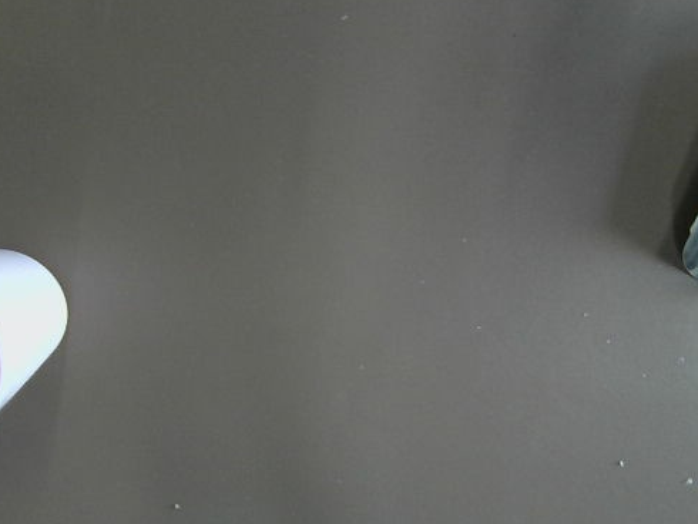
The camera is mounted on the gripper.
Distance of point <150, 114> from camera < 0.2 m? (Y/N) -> N
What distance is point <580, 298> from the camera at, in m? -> roughly 0.320 m
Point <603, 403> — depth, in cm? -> roughly 32.8 cm
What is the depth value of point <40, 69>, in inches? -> roughly 12.0 in
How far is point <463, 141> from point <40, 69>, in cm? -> roughly 19.3 cm
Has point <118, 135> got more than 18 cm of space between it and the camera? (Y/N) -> Y
